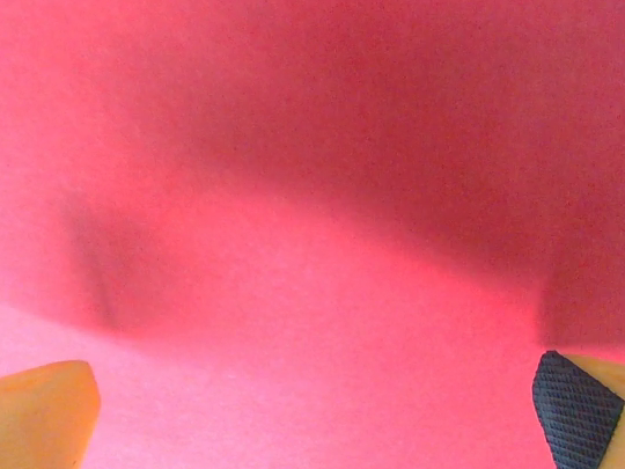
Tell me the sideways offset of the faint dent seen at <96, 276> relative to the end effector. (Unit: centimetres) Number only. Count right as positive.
-4.9
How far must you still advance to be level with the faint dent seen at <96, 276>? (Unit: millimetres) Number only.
15
